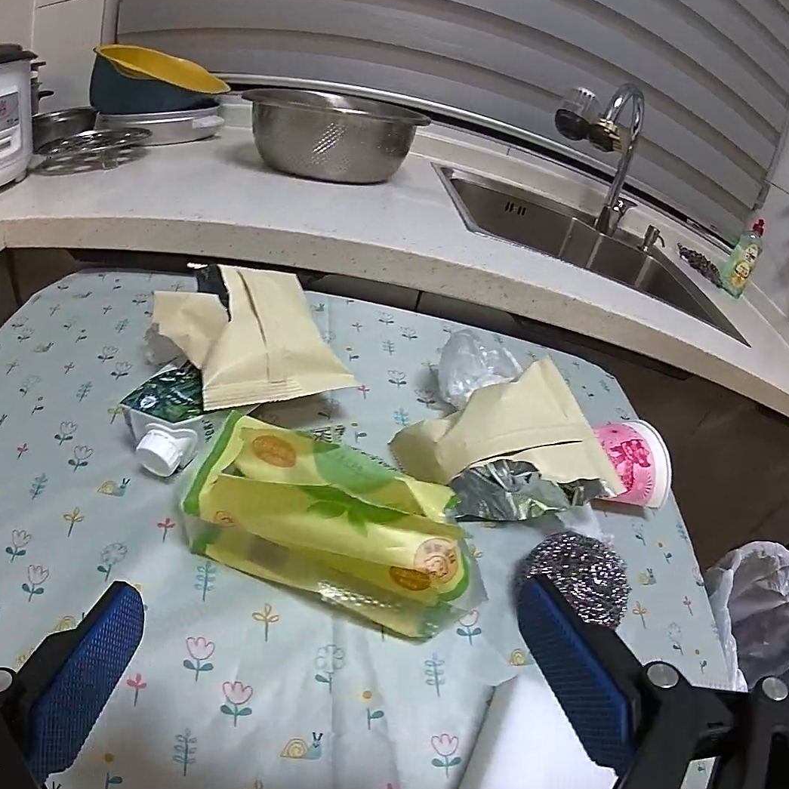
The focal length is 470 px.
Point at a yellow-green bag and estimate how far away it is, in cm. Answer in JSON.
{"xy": [288, 508], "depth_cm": 20.6}
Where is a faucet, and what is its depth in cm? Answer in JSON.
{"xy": [574, 123], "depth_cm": 52.8}
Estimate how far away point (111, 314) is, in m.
0.413
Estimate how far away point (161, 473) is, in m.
0.277
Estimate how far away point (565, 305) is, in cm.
44.6
